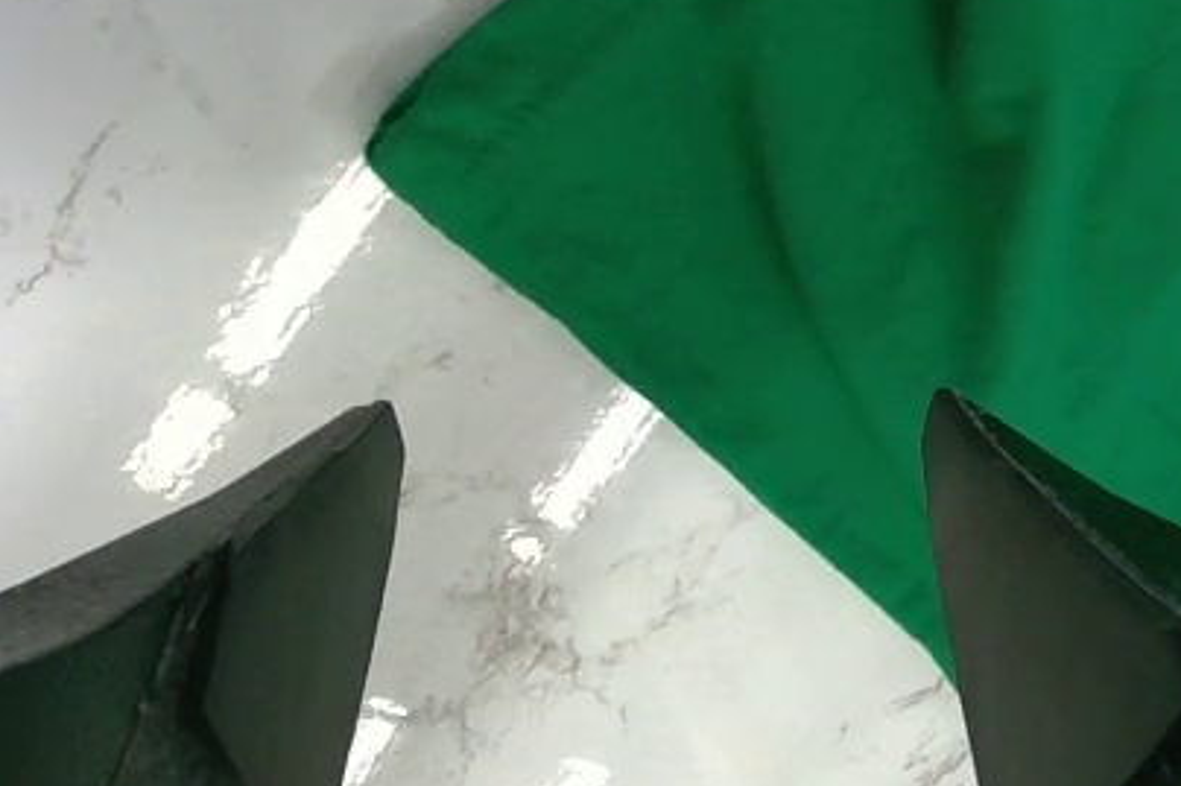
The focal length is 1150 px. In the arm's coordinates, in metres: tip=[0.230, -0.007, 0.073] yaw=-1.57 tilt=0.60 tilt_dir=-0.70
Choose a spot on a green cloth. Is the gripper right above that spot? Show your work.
Green cloth: pixel (1103, 65)
Where the gripper would land: (519, 264)
Offset right in the image ≈ 0.123 m
Offset up in the image ≈ 0.023 m
Image right, in the arm's axes = (cos(yaw), sin(yaw)) = (cos(-1.57), sin(-1.57)) = (0.001, -1.000)
Image up, in the arm's axes = (-sin(yaw), cos(yaw)) = (1.000, 0.001)
Move = offset right × image right + offset up × image up = 0.123 × (0.001, -1.000) + 0.023 × (1.000, 0.001) = (0.023, -0.123) m
Target = tip + move = (0.230, -0.007) + (0.023, -0.123) = (0.253, -0.130) m
Length of the move = √(0.023² + (-0.123)²) = 0.125 m
Lined up (within 0.02 m)? 0.125 ≥ 0.02, so no
